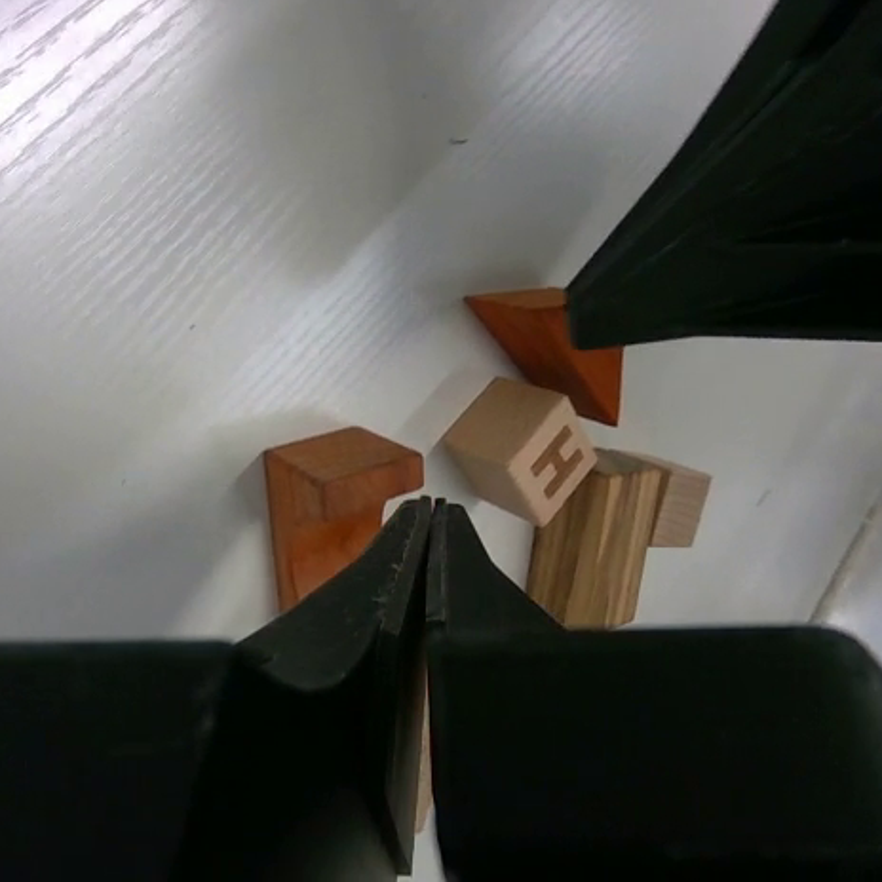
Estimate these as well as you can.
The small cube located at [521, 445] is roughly 4.0 cm across.
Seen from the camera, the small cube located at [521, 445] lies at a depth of 21.2 cm.
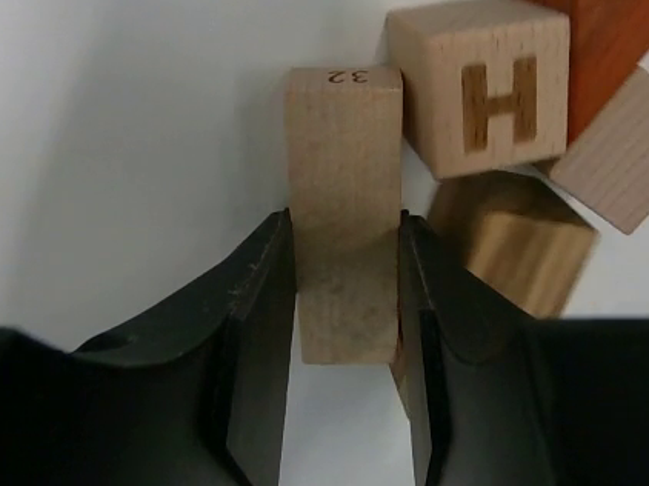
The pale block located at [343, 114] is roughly 2.4 cm across.
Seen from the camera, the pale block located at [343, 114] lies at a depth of 12.2 cm.
